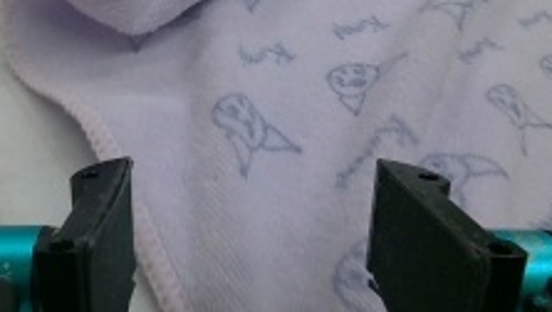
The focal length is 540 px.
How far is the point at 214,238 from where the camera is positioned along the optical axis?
130 millimetres

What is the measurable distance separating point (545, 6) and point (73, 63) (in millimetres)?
235

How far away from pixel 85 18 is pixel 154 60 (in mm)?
26

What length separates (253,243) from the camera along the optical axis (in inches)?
5.22

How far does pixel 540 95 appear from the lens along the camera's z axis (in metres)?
0.226

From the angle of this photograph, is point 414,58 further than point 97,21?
Yes

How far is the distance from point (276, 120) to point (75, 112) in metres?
0.058

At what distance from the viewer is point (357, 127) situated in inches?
6.67

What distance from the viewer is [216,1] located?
18.9cm

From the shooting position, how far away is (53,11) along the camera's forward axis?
0.515 ft

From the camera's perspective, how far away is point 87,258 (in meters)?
0.066

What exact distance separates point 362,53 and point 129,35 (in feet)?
0.272

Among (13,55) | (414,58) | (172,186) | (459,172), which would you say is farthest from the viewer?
(414,58)

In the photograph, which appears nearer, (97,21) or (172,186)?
(172,186)

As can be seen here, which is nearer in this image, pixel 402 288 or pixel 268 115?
pixel 402 288

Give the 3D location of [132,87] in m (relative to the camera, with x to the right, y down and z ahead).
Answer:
(-0.043, -0.020, 0.157)

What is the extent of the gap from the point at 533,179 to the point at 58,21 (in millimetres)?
160

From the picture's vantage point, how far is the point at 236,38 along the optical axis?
0.180 meters

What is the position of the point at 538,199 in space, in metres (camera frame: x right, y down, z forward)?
(0.082, 0.014, 0.183)

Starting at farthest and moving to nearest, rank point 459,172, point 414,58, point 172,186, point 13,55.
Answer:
1. point 414,58
2. point 459,172
3. point 13,55
4. point 172,186

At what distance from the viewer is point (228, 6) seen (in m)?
0.191

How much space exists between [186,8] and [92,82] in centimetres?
4.7

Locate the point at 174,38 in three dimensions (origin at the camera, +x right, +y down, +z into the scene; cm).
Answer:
(-3.4, -3.9, 17.5)
